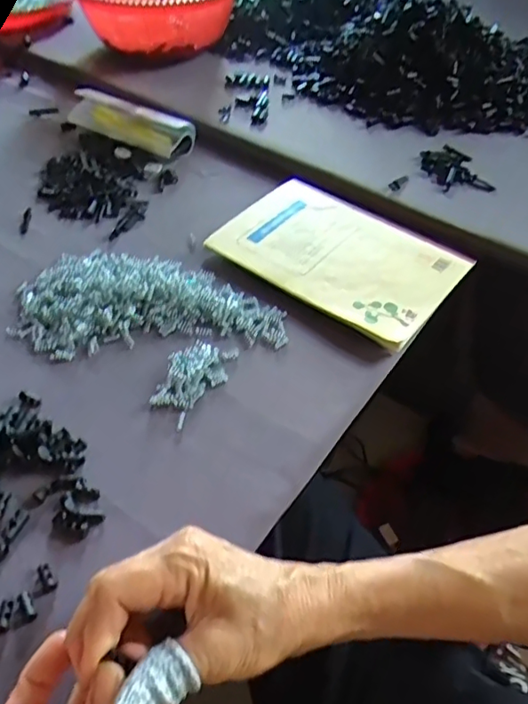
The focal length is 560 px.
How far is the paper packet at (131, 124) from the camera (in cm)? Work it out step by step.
Opposite edges: (74, 106), (193, 145)
Actual size ≈ 14.5 cm
Size in pixels = √((193 - 74)² + (145 - 106)²) = 125 px
Depth = focal length × actual size / size in pixels = 560 × 14.5 / 125 = 65.0 cm
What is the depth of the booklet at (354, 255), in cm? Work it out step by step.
Opposite edges: (248, 206), (435, 310)
Actual size ≈ 19.5 cm
Size in pixels = √((435 - 248)² + (310 - 206)²) = 214 px
Depth = focal length × actual size / size in pixels = 560 × 19.5 / 214 = 51.0 cm
